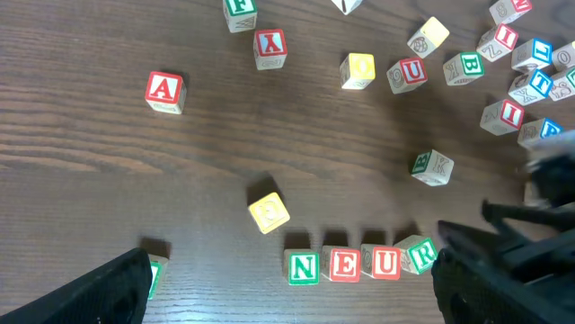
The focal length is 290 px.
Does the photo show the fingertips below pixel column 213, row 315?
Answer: no
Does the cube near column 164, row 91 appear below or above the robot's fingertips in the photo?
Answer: above
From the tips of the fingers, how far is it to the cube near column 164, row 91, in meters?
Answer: 0.239
